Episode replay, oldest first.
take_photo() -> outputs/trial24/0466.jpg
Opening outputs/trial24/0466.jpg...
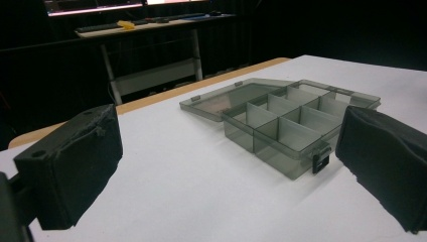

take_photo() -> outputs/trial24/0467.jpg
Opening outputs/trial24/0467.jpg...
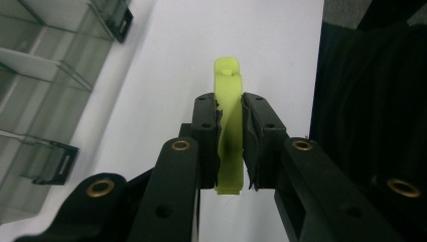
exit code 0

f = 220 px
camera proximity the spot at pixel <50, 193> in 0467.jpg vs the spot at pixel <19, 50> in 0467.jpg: spot at pixel <50, 193> in 0467.jpg
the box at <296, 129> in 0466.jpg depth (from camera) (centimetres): 27.4
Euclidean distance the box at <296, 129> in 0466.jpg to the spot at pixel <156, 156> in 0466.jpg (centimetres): 18.9
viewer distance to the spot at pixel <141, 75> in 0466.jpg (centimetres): 182.8
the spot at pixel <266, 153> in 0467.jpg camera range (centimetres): 8.2
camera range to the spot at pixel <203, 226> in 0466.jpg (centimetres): 20.2
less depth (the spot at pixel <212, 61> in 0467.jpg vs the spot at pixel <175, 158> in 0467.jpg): spot at pixel <175, 158> in 0467.jpg
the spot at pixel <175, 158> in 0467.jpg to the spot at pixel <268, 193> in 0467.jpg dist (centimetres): 11.0
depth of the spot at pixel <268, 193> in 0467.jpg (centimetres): 15.7
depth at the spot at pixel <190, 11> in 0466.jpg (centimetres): 210.8
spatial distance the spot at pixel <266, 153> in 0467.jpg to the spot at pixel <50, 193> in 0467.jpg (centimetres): 15.7
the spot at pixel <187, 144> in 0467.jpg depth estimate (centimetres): 7.6
